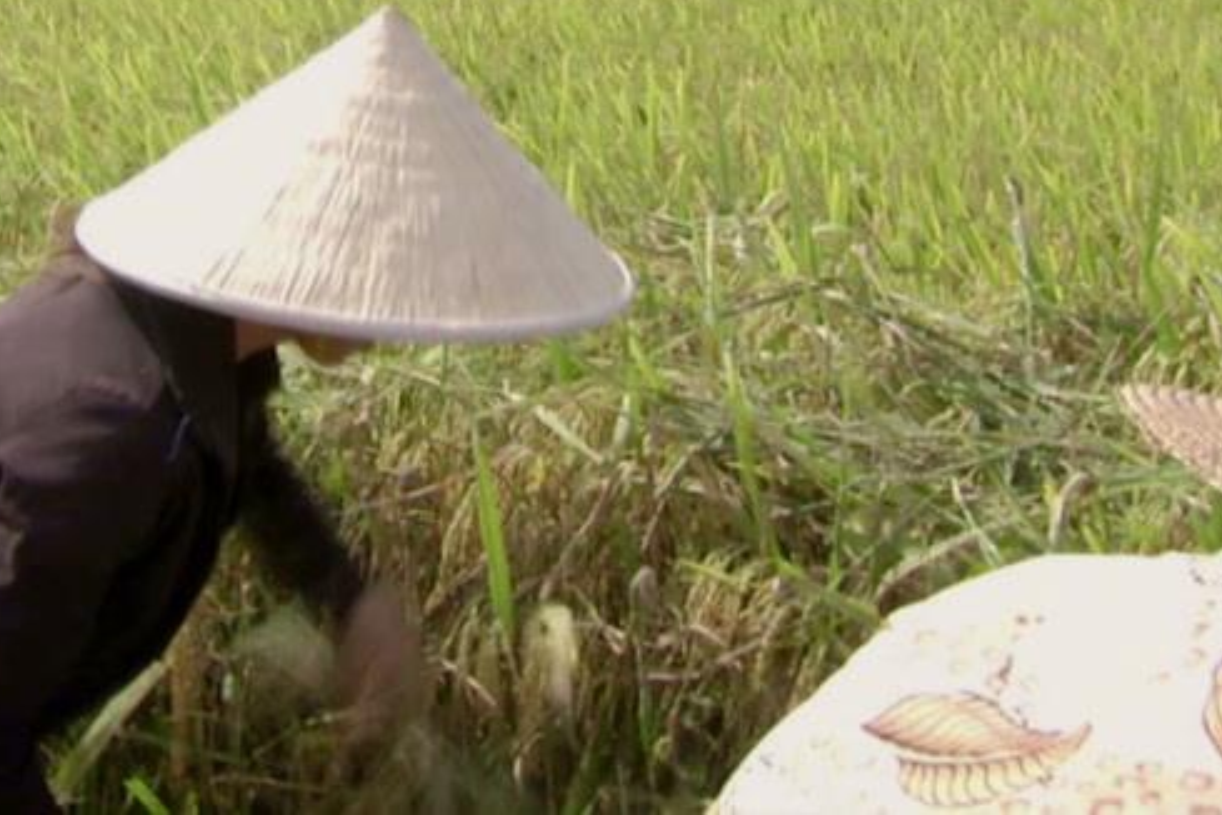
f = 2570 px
**Question:** Work out how far the wide-brim straw hat at x=363, y=208 is from the camera's viewpoint. Measure in cm. Answer in JSON.
**Answer:** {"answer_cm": 195}

**Question:** I need the actual distance from pixel x=153, y=466 to the wide-brim straw hat at x=363, y=208, not the on-screen one. Measure in cm. Answer in JSON.
**Answer:** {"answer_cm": 25}

**Question:** Tell me which of pixel x=451, y=571 and pixel x=153, y=466 sits nearer to the lens. Answer in JSON.
**Answer:** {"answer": "pixel x=153, y=466"}

**Question:** the depth at pixel x=880, y=541, in cm? Answer in JSON.
**Answer:** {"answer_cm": 233}

**Question:** does pixel x=1123, y=586 exceed 130 cm in distance from the camera
Answer in JSON.
**Answer:** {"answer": true}

**Question:** Based on this photo, what's the distance between pixel x=880, y=541 and pixel x=1123, y=586, in cm? Answer in JSON.
**Answer:** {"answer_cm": 56}

